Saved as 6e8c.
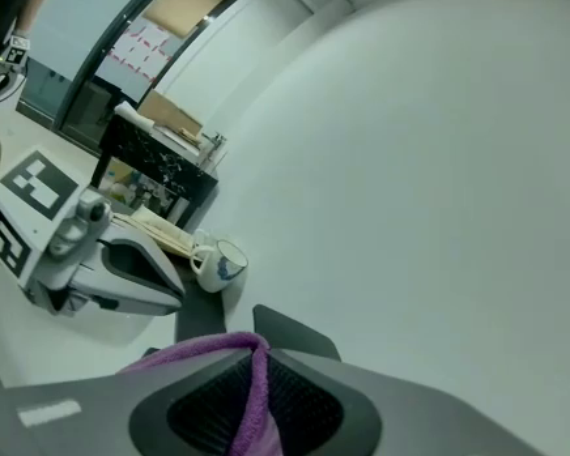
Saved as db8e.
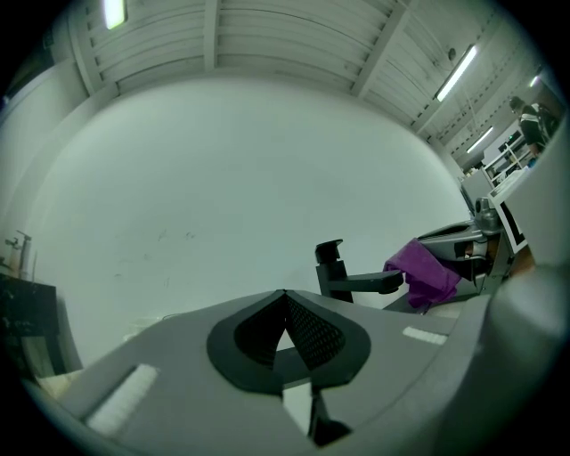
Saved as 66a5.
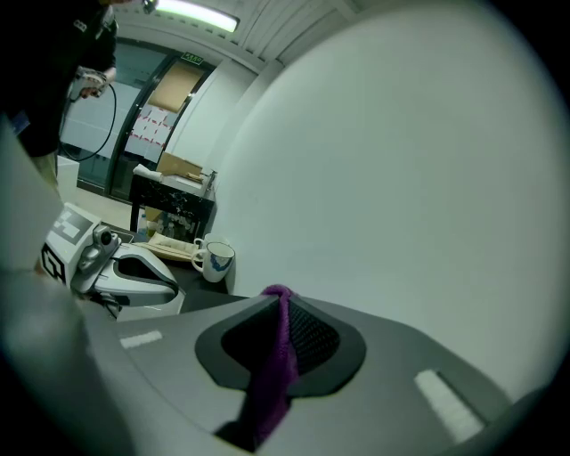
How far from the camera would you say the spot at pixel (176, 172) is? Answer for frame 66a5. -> 136.9 centimeters
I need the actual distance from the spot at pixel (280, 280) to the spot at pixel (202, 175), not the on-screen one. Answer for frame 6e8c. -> 64.7 centimeters
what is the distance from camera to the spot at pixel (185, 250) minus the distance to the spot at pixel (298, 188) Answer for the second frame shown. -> -12.4 centimeters
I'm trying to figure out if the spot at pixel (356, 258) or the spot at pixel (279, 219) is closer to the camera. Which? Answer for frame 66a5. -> the spot at pixel (356, 258)
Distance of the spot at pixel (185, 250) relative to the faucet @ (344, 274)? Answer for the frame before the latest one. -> 31.3 centimeters
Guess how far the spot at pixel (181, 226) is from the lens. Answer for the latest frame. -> 109.7 centimeters
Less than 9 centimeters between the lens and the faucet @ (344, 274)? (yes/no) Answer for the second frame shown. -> no
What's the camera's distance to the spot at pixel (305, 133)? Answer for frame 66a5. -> 24.8 centimeters
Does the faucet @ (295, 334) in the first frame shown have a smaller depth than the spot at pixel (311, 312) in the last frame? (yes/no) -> no
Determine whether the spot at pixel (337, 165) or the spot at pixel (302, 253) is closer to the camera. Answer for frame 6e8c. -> the spot at pixel (302, 253)
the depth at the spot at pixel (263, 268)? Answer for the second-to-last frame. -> 26.4 centimeters
